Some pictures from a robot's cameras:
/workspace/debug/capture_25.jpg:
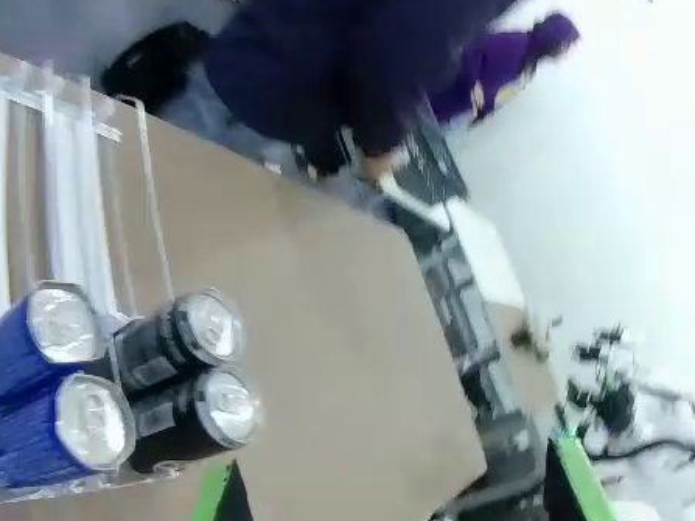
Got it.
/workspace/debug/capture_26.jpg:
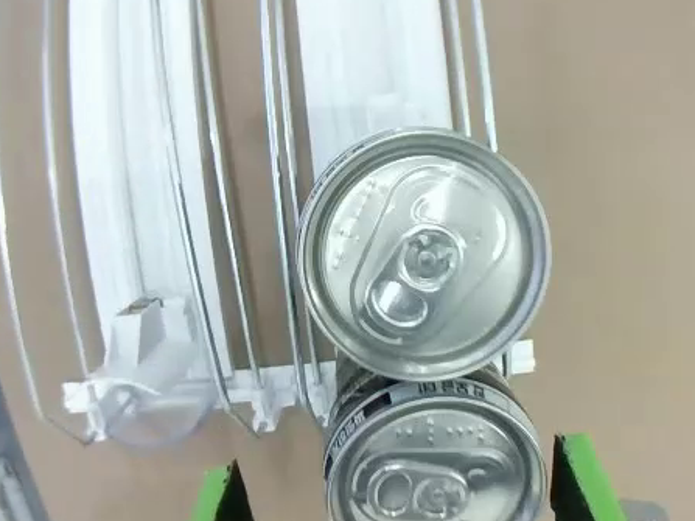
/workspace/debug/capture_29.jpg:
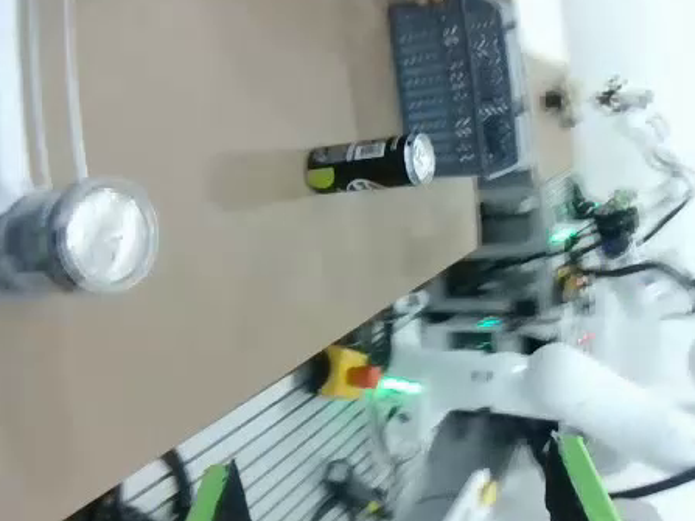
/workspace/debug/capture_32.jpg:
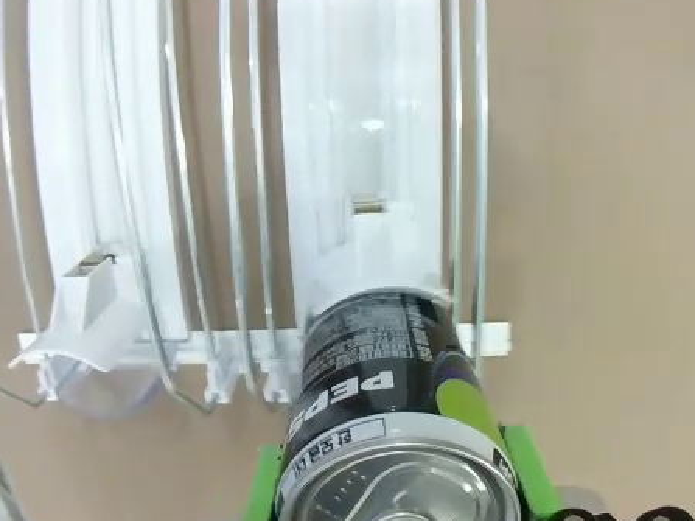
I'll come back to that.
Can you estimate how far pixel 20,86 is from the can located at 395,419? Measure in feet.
0.8 feet
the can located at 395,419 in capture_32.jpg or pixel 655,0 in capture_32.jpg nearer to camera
The can located at 395,419 in capture_32.jpg
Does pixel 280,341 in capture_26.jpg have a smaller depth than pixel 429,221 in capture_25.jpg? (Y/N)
Y
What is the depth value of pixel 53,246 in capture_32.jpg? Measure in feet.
0.8 feet
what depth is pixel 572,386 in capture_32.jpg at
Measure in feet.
0.9 feet
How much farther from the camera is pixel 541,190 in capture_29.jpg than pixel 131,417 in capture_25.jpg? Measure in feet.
7.0 feet
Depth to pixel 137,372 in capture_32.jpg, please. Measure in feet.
0.9 feet
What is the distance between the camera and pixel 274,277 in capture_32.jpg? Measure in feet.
0.8 feet
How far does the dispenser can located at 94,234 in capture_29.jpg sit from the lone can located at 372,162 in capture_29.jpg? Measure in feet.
1.3 feet
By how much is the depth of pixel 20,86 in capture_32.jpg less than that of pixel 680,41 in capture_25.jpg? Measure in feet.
12.1 feet
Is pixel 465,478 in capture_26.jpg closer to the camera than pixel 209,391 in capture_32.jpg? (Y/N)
Y
